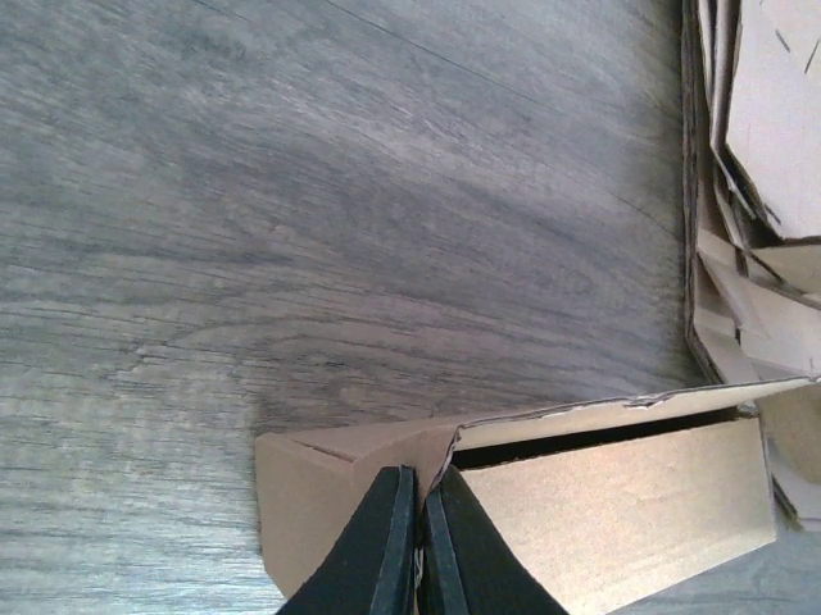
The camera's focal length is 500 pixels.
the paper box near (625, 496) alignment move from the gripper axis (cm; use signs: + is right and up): [6, -4]
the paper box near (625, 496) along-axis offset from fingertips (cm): 4
